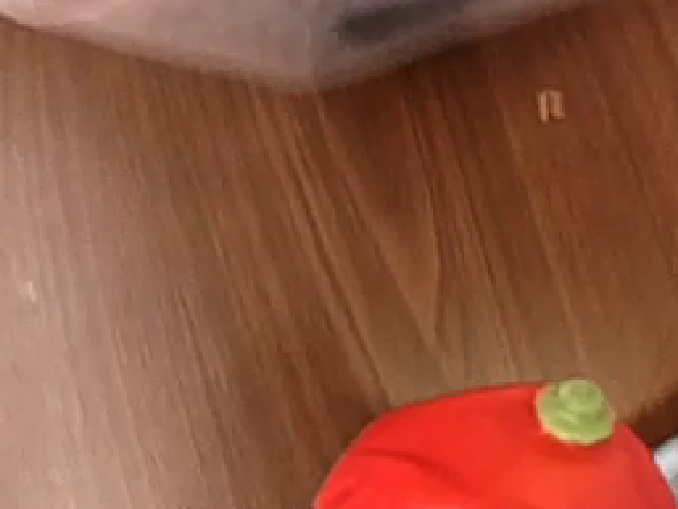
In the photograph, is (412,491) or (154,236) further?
(154,236)

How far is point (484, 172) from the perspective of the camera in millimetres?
367

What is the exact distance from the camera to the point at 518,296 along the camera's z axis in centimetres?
35.5

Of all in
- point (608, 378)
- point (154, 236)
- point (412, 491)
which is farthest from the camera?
point (154, 236)

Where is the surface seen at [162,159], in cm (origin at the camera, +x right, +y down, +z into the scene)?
(-7.6, -3.9, 37.8)

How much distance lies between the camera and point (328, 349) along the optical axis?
355 mm

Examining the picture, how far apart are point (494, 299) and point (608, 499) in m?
0.283

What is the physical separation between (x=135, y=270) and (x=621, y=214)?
0.665ft

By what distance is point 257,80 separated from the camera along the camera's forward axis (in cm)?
38.3

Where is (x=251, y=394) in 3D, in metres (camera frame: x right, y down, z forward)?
(-0.035, 0.055, 0.353)

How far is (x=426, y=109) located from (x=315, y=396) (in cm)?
12.9

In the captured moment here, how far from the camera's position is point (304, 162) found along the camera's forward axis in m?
0.373

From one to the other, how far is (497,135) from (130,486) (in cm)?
21.0

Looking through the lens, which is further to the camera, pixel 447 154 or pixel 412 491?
pixel 447 154

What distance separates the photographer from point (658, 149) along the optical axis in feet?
1.195

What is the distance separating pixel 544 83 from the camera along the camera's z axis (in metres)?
0.374

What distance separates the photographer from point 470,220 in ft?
1.191

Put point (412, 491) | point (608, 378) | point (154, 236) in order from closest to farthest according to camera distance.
point (412, 491)
point (608, 378)
point (154, 236)

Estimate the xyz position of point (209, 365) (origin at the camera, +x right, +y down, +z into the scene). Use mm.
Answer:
(-52, 45, 357)

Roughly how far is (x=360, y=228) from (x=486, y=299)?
0.059 metres

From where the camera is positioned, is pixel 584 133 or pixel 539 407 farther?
pixel 584 133

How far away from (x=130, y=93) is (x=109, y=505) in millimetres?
175

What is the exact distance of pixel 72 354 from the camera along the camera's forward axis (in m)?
0.361
